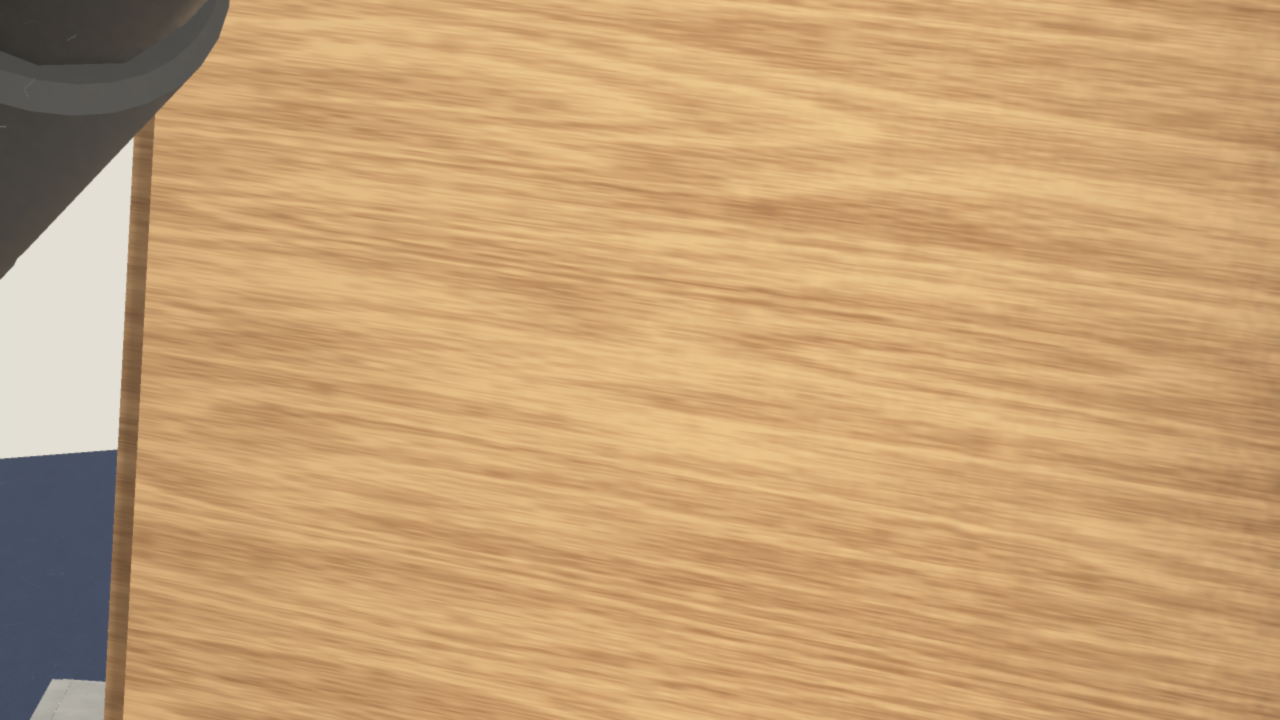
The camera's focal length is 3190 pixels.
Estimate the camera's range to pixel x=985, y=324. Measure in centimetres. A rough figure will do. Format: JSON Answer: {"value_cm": 57}
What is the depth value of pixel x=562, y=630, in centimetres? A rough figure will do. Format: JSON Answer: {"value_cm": 62}
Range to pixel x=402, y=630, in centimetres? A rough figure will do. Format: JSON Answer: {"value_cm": 63}
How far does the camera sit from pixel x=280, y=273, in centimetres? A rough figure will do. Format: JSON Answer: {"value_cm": 63}
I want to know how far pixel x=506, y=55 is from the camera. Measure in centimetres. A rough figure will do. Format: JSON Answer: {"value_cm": 60}
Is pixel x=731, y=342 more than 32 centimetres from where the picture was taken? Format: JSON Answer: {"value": true}
